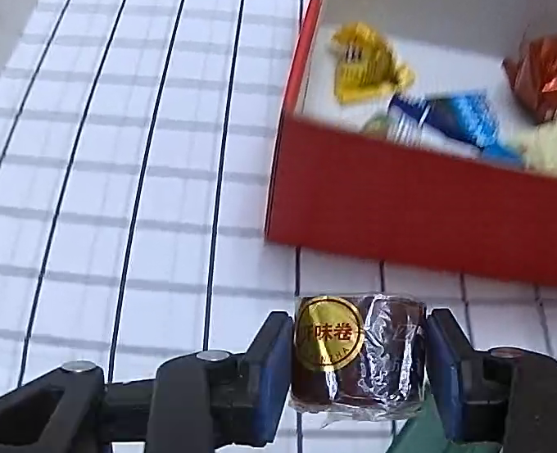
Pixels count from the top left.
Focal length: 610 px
> Tell me whether the small brown wrapped roll located at x=358, y=355 is closer to the camera than the red box located at x=432, y=207.
1. No
2. Yes
2
> How far is it from the small brown wrapped roll located at x=358, y=355 over to the red box located at x=432, y=207?
1. 0.46 m
2. 0.16 m
3. 0.27 m
2
> What's the distance between pixel x=359, y=255 and pixel x=504, y=72?
1. 0.22 m
2. 0.36 m
1
> Judging from the image, how far is pixel x=162, y=20 from pixel x=193, y=43?
1. 0.29 m
2. 0.07 m
3. 0.15 m
4. 0.04 m
4
